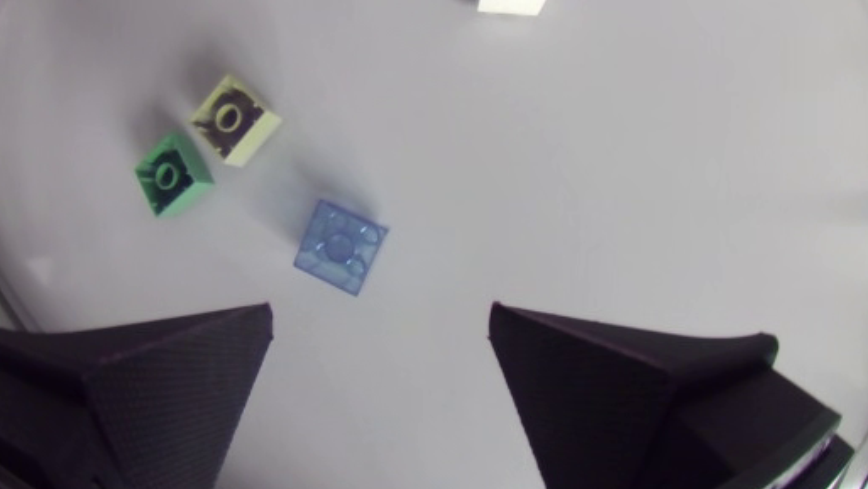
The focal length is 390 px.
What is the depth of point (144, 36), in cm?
19.5
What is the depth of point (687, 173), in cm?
16.2
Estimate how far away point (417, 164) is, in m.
0.178
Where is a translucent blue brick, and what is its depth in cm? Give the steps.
Pixel: (339, 247)
Edge pixels: (305, 232), (372, 262)
Apparent size = √((372 − 305)² + (262 − 232)²) = 73 px
True size ≈ 3.1 cm
Depth = focal length × true size ÷ apparent size = 390 × 3.1 ÷ 73 = 16.6 cm
